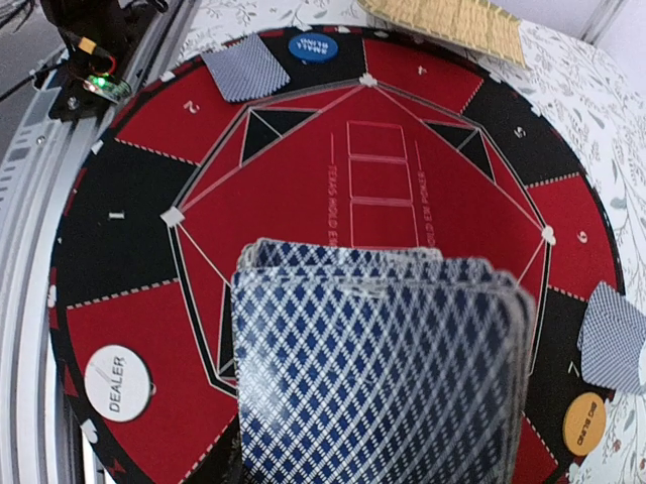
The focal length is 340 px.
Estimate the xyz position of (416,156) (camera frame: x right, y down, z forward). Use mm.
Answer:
(72, -65, 258)

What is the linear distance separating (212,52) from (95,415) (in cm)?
32.0

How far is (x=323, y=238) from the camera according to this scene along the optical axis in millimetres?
223

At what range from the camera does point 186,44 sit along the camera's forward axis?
0.30 metres

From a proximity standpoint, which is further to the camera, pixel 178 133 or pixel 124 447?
pixel 178 133

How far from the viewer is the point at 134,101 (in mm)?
258

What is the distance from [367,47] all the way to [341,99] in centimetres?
8.9

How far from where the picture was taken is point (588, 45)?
421mm

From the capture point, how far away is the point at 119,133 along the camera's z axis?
24.3 cm

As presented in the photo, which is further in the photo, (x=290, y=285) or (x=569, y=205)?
(x=569, y=205)

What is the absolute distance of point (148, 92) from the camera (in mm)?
264

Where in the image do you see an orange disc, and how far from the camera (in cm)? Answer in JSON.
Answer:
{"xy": [584, 424], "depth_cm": 17.8}

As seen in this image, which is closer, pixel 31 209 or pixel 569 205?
pixel 31 209

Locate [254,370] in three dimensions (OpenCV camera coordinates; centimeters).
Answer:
(-1.4, 2.6, 6.5)

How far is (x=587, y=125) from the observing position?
1.030ft

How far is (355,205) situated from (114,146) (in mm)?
200

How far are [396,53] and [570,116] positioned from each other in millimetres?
221

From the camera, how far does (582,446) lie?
0.562ft
